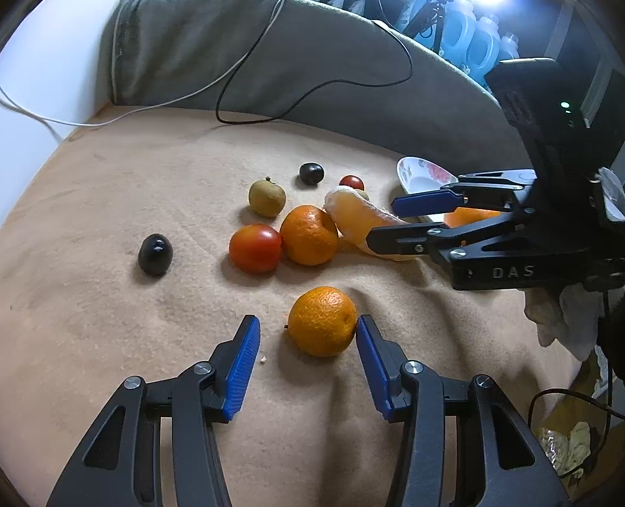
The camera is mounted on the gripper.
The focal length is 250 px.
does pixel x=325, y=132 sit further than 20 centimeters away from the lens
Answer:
yes
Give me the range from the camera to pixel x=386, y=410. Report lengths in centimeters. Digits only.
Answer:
6.4
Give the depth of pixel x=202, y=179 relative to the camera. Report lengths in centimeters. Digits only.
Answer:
19.0
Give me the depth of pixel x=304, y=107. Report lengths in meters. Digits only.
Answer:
0.308
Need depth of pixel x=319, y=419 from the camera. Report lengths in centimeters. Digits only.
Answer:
10.4
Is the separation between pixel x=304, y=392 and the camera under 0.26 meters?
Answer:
yes
